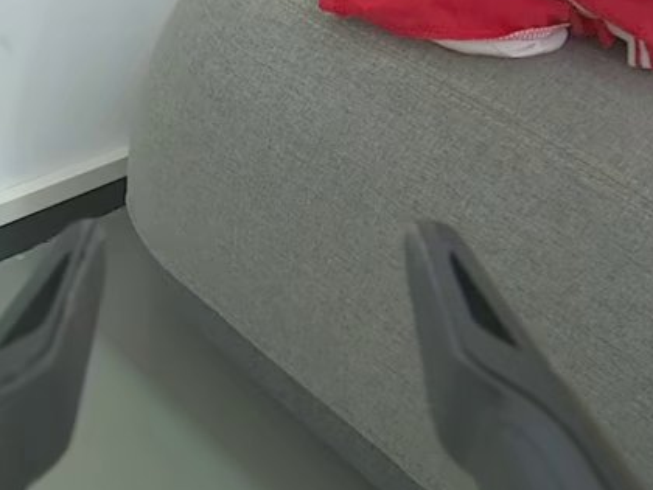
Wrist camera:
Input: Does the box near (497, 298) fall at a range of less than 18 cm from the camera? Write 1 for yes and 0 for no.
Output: I can't tell, because I don't see any box.
Input: How far off is the surface at (199, 428) from whoever took this picture? Tell me briefly.
Output: It's roughly 57.2 cm from the lens.
